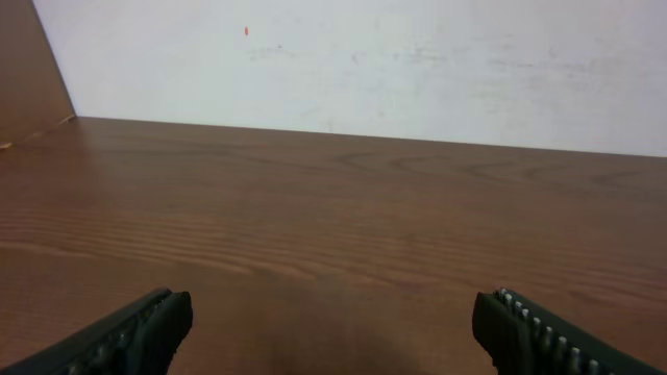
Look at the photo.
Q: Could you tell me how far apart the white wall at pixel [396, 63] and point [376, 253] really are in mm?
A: 338 millimeters
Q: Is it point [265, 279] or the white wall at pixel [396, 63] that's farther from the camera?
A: the white wall at pixel [396, 63]
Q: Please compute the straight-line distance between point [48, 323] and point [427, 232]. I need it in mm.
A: 362 millimeters
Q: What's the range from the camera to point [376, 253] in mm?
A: 354 millimeters
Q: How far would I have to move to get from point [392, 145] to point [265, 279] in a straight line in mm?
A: 352 millimeters
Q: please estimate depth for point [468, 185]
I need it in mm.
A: 478 millimeters
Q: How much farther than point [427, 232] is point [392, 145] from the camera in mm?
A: 199 millimeters
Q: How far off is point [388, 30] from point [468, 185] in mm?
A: 269 millimeters
